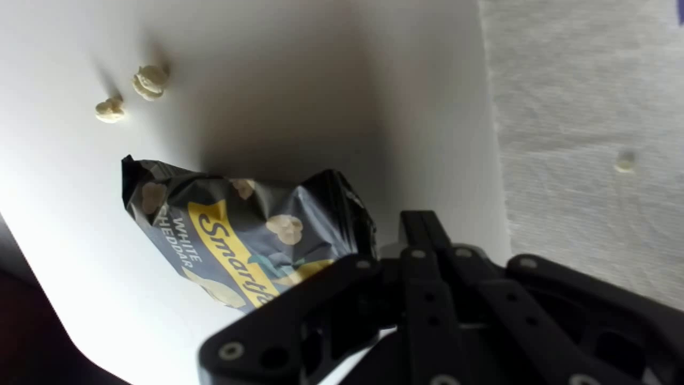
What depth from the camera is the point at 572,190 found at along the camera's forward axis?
0.163m

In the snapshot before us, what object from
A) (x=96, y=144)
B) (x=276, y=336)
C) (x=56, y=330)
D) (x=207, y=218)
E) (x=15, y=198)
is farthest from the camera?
(x=56, y=330)

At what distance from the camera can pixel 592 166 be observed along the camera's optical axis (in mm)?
156

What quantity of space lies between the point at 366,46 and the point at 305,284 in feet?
0.369

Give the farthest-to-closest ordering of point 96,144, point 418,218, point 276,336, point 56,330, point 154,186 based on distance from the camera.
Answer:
1. point 56,330
2. point 96,144
3. point 154,186
4. point 418,218
5. point 276,336

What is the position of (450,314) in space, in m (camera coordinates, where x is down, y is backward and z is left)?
(0.028, -0.091, -0.024)

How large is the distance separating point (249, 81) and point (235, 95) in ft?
0.047

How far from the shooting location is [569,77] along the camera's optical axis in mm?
146

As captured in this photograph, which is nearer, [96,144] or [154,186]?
[154,186]

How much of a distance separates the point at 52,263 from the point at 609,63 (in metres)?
0.544

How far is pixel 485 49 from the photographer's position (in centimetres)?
15.4

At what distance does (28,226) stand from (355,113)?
0.428 meters

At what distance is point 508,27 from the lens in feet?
0.482

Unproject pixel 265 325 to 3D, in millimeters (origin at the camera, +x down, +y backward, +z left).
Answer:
(31, -93, 19)

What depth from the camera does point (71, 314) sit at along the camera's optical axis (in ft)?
1.664

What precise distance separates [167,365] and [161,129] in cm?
32.6

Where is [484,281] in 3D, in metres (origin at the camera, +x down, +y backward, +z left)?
(0.023, -0.105, -0.038)

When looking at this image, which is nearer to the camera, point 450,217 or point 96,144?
point 450,217

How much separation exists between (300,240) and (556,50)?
126 millimetres

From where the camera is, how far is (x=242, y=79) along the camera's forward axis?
211mm

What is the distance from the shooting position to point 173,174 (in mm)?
216

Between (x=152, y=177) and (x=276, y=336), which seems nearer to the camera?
(x=276, y=336)

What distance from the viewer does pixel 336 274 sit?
0.115 meters
